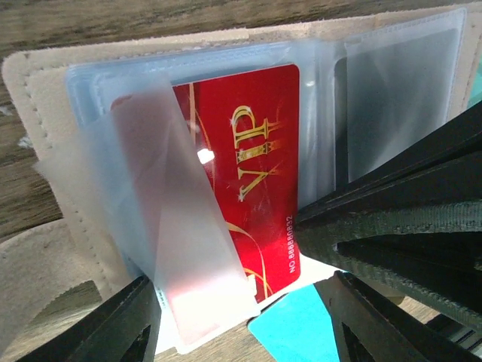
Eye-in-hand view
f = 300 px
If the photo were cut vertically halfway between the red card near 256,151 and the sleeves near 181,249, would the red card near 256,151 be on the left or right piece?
right
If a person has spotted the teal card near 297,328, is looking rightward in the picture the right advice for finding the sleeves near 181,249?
no
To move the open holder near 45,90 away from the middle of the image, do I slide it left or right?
left
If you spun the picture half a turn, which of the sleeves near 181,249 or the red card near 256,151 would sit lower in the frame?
the red card
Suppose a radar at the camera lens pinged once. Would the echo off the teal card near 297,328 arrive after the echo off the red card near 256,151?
yes
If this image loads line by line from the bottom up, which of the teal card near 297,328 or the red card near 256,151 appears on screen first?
the teal card
